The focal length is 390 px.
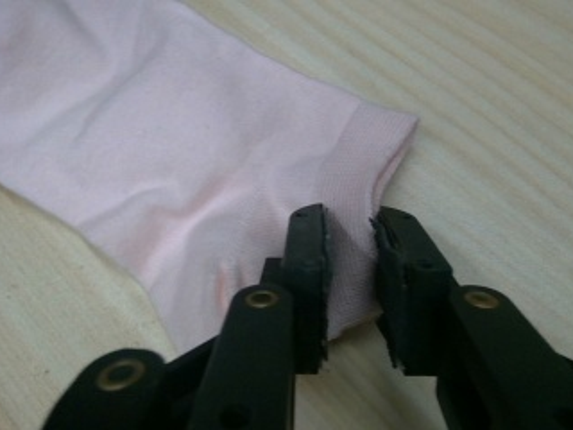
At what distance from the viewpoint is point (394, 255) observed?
76 mm

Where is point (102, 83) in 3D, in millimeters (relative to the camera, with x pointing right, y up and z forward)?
(-55, 39, 120)

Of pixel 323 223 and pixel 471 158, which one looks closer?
pixel 323 223

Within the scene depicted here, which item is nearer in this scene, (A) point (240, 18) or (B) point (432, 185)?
(B) point (432, 185)

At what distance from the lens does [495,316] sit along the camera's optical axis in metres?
0.06

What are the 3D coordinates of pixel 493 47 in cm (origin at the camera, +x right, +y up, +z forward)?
(7.0, 5.7, 12.7)

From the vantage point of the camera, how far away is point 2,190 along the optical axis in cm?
13.2

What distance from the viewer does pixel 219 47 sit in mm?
119

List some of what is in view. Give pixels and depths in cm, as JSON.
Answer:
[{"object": "sock", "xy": [160, 153], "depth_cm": 10.6}]

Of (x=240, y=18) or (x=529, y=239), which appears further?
(x=240, y=18)

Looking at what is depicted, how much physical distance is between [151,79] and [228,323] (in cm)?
8.3

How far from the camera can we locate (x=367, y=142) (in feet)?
0.32

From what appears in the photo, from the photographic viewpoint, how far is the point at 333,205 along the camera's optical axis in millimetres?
93

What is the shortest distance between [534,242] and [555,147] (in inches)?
1.27

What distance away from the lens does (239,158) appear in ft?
0.34

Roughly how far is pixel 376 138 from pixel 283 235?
0.110ft

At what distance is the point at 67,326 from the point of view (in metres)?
0.12

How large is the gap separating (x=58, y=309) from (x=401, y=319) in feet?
0.33
